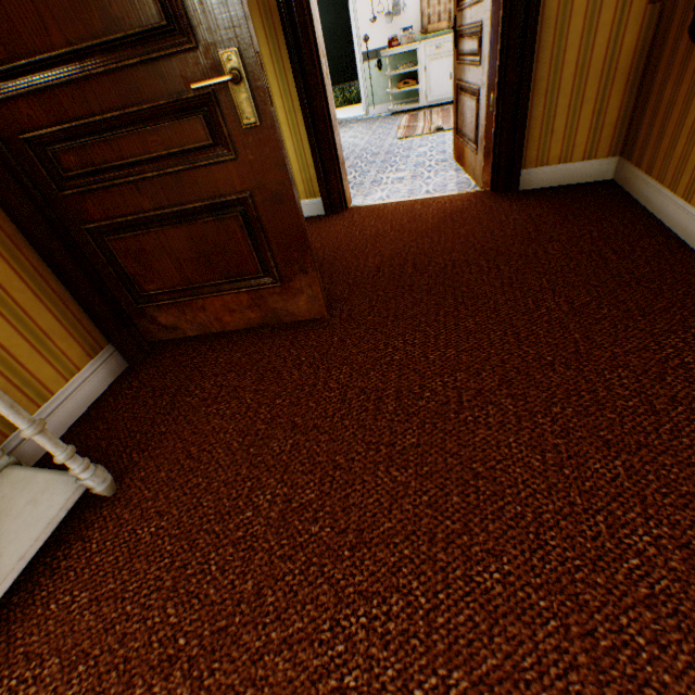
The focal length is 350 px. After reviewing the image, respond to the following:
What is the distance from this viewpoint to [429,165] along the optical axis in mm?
3936

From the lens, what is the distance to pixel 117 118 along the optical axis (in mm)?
1396

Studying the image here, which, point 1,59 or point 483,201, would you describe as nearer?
point 1,59

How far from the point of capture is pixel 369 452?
4.14ft

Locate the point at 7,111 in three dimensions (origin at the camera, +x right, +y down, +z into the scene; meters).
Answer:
(-1.36, -0.95, 1.39)

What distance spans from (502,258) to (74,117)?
219 cm

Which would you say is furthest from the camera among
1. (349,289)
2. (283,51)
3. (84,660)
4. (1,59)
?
(283,51)

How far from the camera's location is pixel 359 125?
713cm

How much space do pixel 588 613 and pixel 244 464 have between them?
3.60 feet

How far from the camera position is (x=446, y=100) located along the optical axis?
6.86 m

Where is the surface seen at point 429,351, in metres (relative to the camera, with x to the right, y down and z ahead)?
(0.38, 0.02, 1.61)

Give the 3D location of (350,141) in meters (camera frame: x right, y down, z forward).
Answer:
(0.05, -3.53, 5.96)

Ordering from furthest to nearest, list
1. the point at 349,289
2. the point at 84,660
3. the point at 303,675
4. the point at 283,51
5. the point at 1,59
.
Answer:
the point at 283,51 > the point at 349,289 > the point at 1,59 > the point at 84,660 > the point at 303,675

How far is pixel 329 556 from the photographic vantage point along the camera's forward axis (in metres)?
1.02

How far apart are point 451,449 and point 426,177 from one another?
10.7 feet

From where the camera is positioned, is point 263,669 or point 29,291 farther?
point 29,291

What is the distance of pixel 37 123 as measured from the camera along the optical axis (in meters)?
1.41

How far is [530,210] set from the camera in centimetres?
255

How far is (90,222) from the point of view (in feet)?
5.49

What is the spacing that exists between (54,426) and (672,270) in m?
3.06

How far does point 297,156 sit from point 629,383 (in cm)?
293

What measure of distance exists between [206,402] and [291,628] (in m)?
1.01
